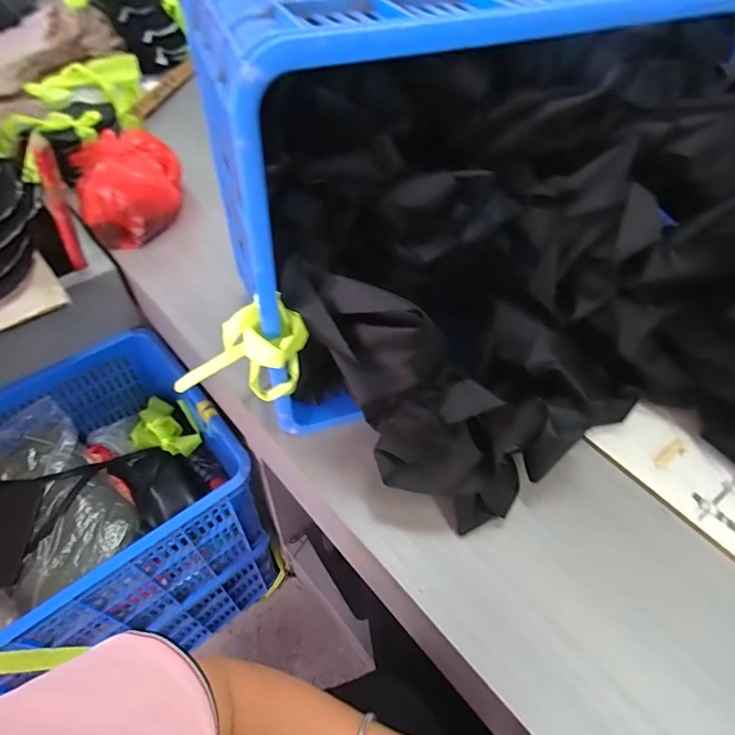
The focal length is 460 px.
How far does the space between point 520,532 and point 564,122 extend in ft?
1.48

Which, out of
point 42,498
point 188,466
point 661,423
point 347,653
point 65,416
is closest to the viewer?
point 661,423

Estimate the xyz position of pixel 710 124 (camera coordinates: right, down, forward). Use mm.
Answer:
(347, -245, 500)

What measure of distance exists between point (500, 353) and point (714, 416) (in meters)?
0.28

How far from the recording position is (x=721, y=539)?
521 millimetres

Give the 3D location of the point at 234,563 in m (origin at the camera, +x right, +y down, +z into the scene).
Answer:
(-0.263, 0.387, 0.867)

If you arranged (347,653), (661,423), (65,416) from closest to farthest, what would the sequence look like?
(661,423) → (65,416) → (347,653)

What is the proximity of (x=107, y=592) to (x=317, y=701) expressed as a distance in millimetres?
467

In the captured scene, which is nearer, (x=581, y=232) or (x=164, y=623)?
(x=581, y=232)

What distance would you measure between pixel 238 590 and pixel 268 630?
0.16 metres

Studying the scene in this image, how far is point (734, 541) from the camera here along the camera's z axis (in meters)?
0.52

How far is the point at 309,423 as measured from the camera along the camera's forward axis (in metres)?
0.58

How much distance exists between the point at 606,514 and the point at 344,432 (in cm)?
32.5

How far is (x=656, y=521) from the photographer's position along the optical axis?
539 mm

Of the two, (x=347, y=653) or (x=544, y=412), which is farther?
(x=347, y=653)

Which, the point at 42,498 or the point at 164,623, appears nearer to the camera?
the point at 42,498

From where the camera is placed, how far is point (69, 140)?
2.821 ft

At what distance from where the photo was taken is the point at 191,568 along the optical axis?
0.77 meters

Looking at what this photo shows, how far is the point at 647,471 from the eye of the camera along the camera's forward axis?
57.2 centimetres

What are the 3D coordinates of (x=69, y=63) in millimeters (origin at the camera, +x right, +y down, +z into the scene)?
(-671, -681, 1035)

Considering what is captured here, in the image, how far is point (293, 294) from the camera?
44.9 cm

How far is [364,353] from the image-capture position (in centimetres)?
47.5

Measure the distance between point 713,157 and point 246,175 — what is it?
0.51m
